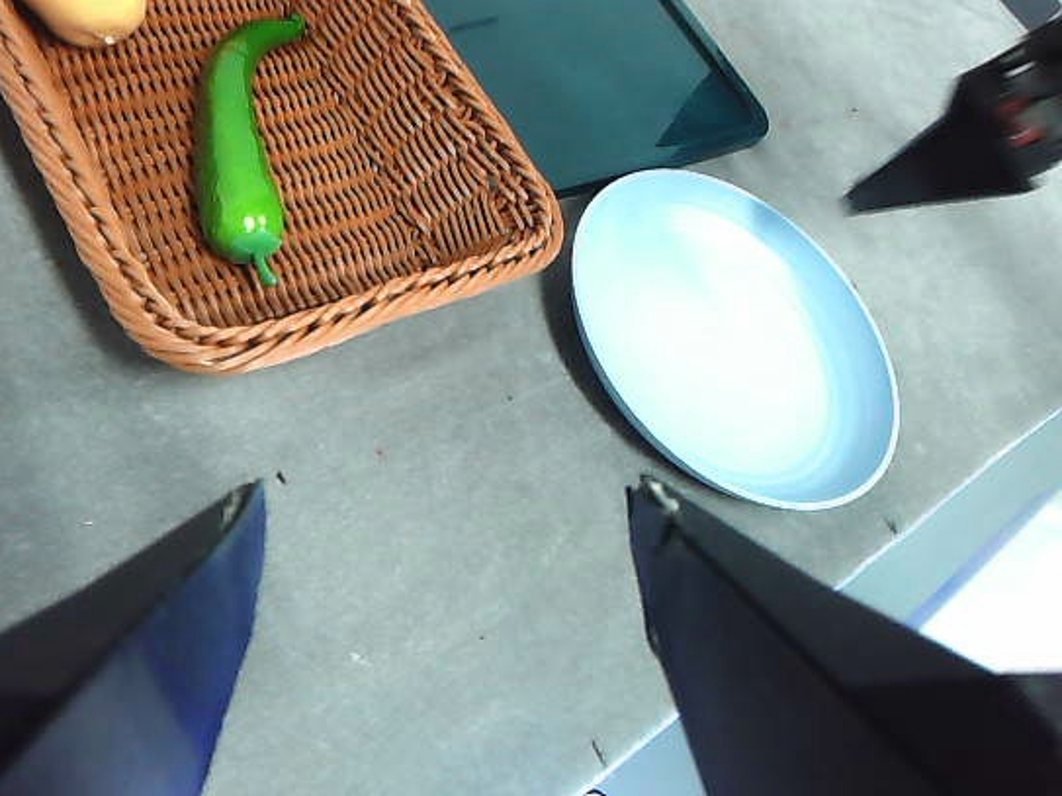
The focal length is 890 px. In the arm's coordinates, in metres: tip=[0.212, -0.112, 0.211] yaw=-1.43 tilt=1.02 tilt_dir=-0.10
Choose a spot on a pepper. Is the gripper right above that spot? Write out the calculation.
Pepper: pixel (237, 151)
Spot straight below the gripper: (226, 755)
Error right in the image: about -0.034 m
Error up in the image: about 0.213 m
Image right, in the arm's axes = (cos(yaw), sin(yaw)) = (cos(-1.43), sin(-1.43)) = (0.140, -0.990)
Image up, in the arm's axes = (-sin(yaw), cos(yaw)) = (0.990, 0.140)
Move = error right * image right + error up * image up = -0.034 * (0.140, -0.990) + 0.213 * (0.990, 0.140) = (0.206, 0.063) m
Target = tip + move = (0.212, -0.112) + (0.206, 0.063) = (0.418, -0.049) m
Distance to move = sqrt(0.206^2 + 0.063^2) = 0.215 m
Lined up (within 0.02 m)? 0.215 >= 0.02, so no
